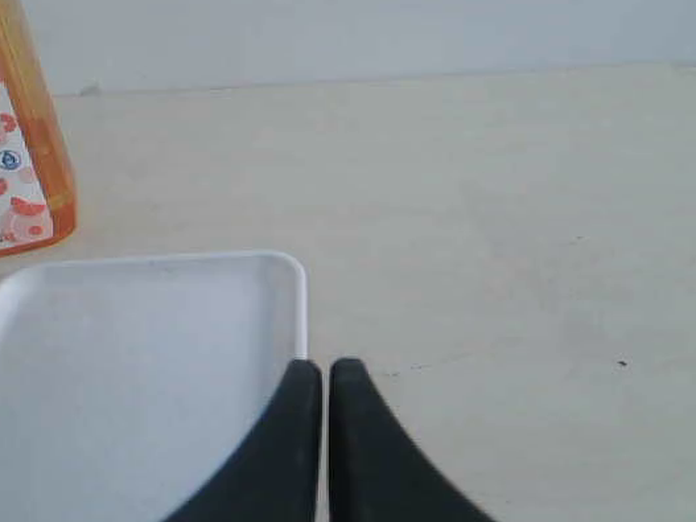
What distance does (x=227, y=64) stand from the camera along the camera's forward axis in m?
0.645

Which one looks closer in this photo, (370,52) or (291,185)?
(291,185)

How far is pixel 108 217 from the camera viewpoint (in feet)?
1.591

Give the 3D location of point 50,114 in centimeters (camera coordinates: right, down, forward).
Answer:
(-19.2, -9.5, 41.7)

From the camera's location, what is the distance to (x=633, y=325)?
1.243 feet

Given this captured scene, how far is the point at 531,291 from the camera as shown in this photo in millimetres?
404

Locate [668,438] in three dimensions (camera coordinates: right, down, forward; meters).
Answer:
(0.152, 0.084, 0.320)

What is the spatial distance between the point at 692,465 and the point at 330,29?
1.597 feet

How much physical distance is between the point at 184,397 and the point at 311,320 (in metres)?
0.086

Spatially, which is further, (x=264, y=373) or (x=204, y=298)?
(x=204, y=298)

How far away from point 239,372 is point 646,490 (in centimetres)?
20.5

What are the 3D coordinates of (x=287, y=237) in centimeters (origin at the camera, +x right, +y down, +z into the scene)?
(-4.3, -1.7, 45.7)

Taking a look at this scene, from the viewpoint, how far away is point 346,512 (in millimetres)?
76

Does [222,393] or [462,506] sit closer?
[462,506]

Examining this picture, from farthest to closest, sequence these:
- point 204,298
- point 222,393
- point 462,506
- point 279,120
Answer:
point 279,120 → point 204,298 → point 222,393 → point 462,506

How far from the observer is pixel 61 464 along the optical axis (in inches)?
12.47

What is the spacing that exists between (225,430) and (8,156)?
218mm

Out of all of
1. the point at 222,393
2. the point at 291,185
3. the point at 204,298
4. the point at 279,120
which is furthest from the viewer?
the point at 279,120

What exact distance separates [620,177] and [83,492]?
422mm

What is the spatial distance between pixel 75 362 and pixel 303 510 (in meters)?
0.332

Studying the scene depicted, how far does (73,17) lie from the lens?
601 mm

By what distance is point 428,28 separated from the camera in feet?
2.089

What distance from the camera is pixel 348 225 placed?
1.529 ft
